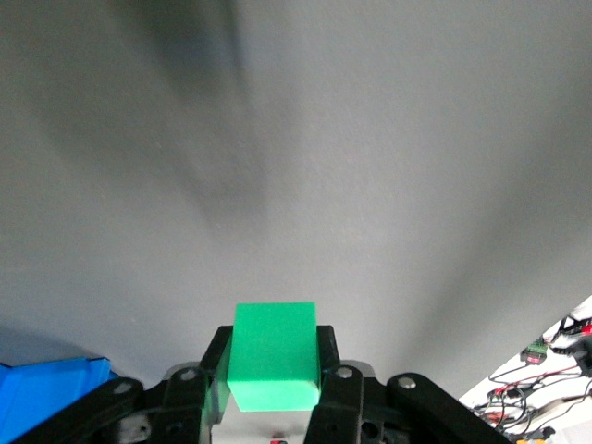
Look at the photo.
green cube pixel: (275, 357)
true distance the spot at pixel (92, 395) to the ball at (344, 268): not in frame
